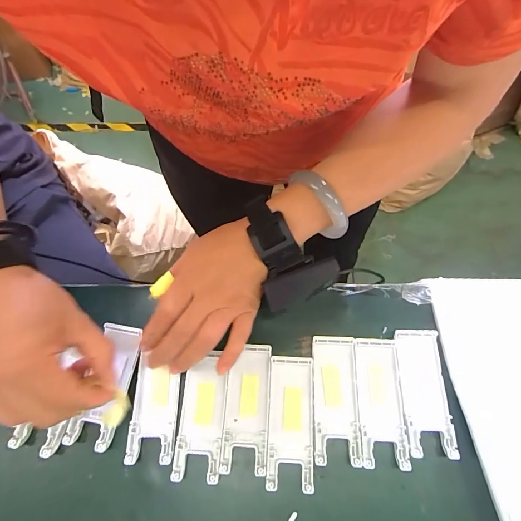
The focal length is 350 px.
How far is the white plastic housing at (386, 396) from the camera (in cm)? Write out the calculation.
Edge pixels: (390, 339), (401, 470)
Real size ≈ 11.8 cm
Apparent size = √((401 − 390)² + (470 − 339)²) = 131 px
Depth = focal length × real size ÷ apparent size = 350 × 11.8 ÷ 131 = 31.5 cm
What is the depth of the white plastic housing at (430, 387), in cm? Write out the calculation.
Edge pixels: (429, 330), (449, 458)
Real size ≈ 11.8 cm
Apparent size = √((449 − 429)² + (458 − 330)²) = 130 px
Depth = focal length × real size ÷ apparent size = 350 × 11.8 ÷ 130 = 31.8 cm
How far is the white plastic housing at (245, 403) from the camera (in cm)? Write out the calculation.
Edge pixels: (261, 345), (255, 476)
Real size ≈ 11.7 cm
Apparent size = √((261 − 255)² + (476 − 345)²) = 131 px
Depth = focal length × real size ÷ apparent size = 350 × 11.7 ÷ 131 = 31.3 cm
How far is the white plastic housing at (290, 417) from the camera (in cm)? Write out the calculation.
Edge pixels: (304, 357), (304, 494)
Real size ≈ 12.1 cm
Apparent size = 494 − 357 = 137 px
Depth = focal length × real size ÷ apparent size = 350 × 12.1 ÷ 137 = 30.9 cm
